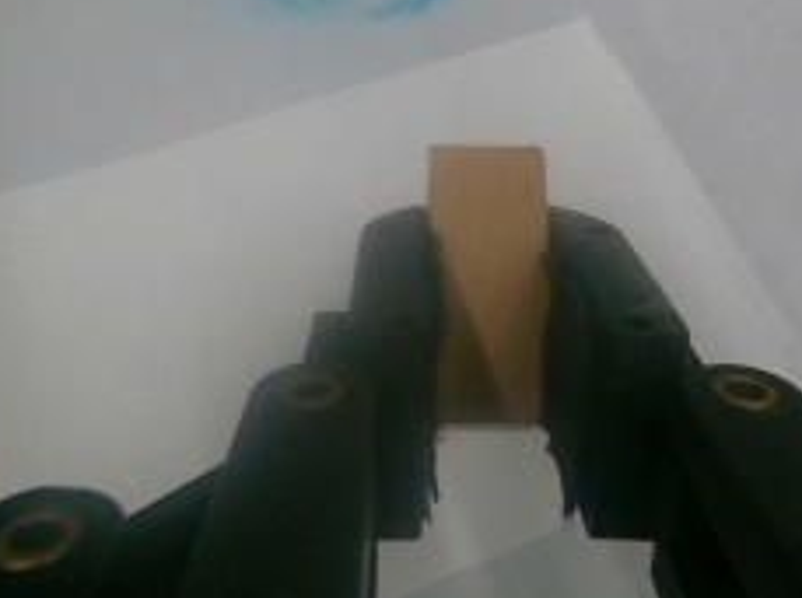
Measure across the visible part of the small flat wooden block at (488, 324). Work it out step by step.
Actual span ≈ 3.7 cm
Edge pixels: (488, 148), (488, 421)
Span in pixels = 421 − 148 = 273 px
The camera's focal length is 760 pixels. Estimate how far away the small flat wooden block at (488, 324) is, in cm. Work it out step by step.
Distance = focal length × actual span ÷ span in pixels = 760 × 3.7 ÷ 273 = 10.3 cm
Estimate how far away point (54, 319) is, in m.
0.15
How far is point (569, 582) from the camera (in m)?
0.13
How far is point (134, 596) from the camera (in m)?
0.06
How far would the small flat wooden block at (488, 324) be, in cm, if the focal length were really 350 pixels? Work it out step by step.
Distance = focal length × actual span ÷ span in pixels = 350 × 3.7 ÷ 273 = 4.7 cm
